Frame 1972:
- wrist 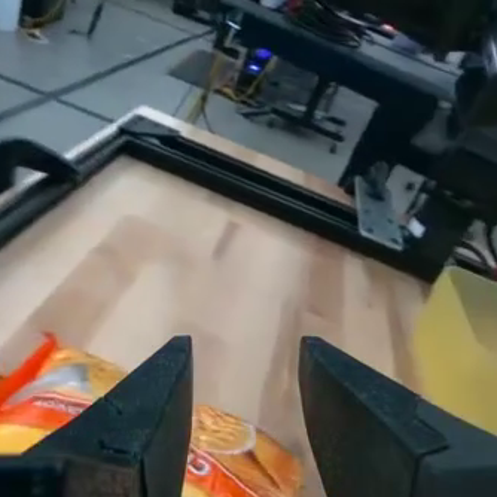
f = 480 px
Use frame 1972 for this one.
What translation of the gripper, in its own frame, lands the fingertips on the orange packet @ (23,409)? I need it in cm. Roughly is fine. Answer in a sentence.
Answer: It needs 8cm to the left, 5cm down and 5cm forward.
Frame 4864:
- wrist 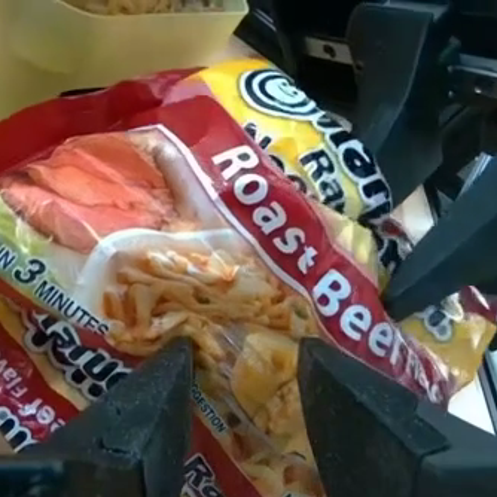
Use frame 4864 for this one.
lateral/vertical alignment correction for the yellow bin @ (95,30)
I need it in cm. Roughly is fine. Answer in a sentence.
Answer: The move is 4cm to the left and 7cm up.
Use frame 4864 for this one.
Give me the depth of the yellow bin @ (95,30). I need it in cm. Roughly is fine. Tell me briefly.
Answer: Roughly 14cm from the viewpoint.
